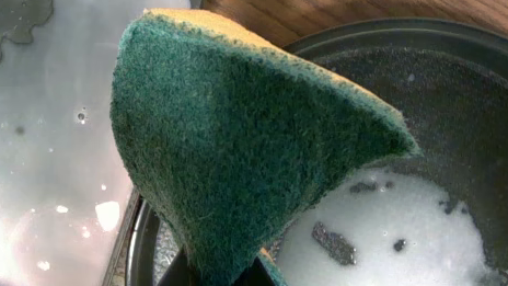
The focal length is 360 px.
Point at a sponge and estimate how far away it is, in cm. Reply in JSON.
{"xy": [246, 128], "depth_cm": 6.9}
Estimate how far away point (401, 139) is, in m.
0.069
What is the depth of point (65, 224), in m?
0.246
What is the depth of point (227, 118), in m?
0.069
